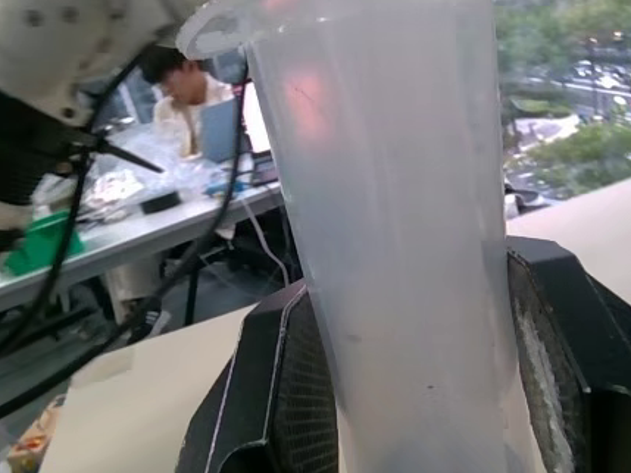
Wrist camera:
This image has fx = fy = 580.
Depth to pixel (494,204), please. 8.5 cm
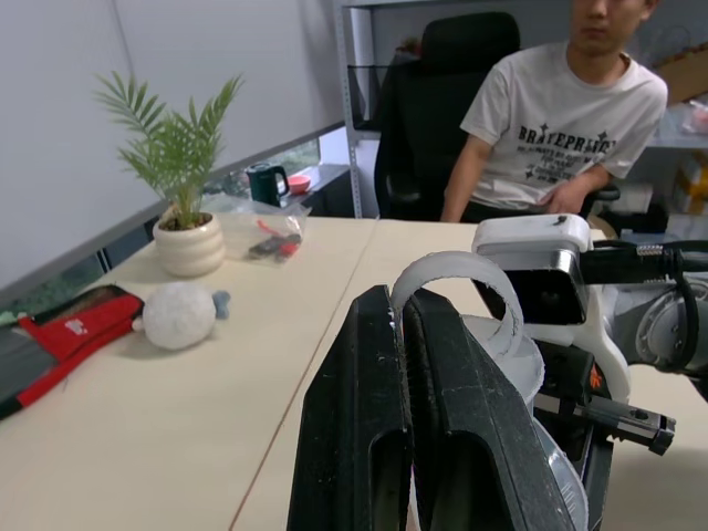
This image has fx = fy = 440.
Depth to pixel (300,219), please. 75.5 cm
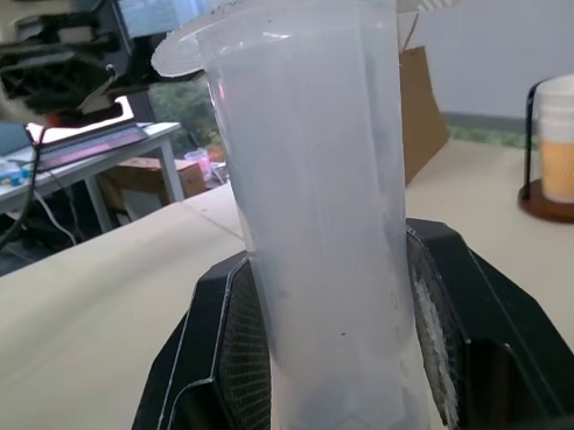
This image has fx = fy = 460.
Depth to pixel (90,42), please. 26.1 cm
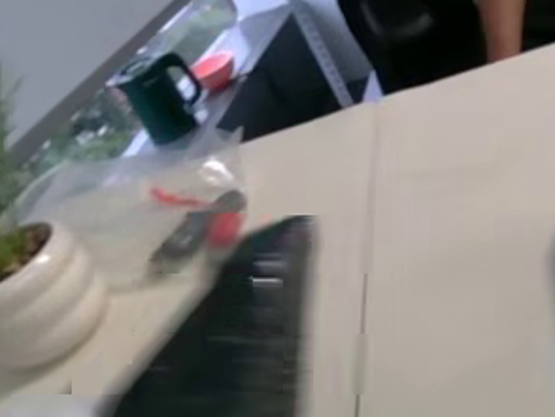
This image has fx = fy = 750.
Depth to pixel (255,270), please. 8.8 cm
